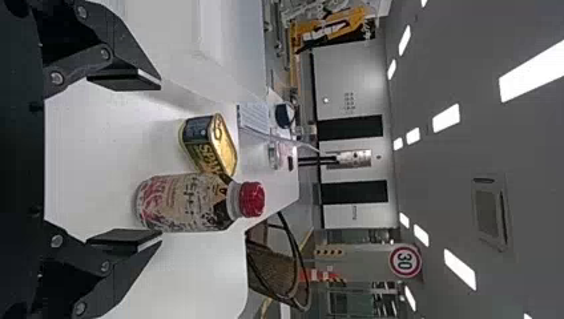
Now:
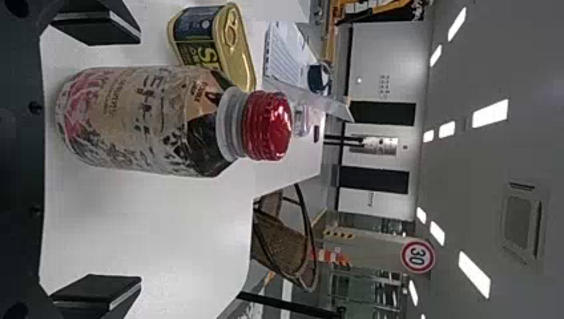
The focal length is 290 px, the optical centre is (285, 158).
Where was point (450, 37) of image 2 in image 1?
[401, 53]
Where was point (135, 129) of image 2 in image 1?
[185, 213]
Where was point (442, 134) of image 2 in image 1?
[409, 141]
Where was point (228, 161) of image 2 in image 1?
[232, 220]
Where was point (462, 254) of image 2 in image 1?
[446, 252]
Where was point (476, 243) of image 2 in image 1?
[457, 239]
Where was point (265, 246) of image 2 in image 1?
[258, 274]
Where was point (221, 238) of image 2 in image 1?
[225, 268]
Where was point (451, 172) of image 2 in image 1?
[423, 175]
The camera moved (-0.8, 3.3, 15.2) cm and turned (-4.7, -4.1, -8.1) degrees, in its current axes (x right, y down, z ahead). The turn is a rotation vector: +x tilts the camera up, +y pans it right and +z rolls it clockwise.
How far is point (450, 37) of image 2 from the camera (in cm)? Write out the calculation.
In image 1: (401, 53)
Lens distortion: small
Corrected for the turn = (401, 53) rotated by (4.7, 4.1, 8.1) degrees = (447, 41)
Shift in y = 41 - 37 = 4 px, too small to triangulate
Depth ≈ 606.1 cm
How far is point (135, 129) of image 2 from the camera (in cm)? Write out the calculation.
In image 1: (185, 213)
Lens distortion: small
Corrected for the turn = (185, 213) rotated by (4.7, 4.1, 8.1) degrees = (204, 175)
Shift in x = 204 - 135 = 69 px
Pixels from centre = 204 - 285 = -81 px
Depth = (focal length * move right - pixels from centre * move ahead) / shift = (290 * (-0.8) - (-81) * 15.2) / 69 = (-232 - (-1231.2)) / 69 = 999.2 / 69 = 14.5 cm
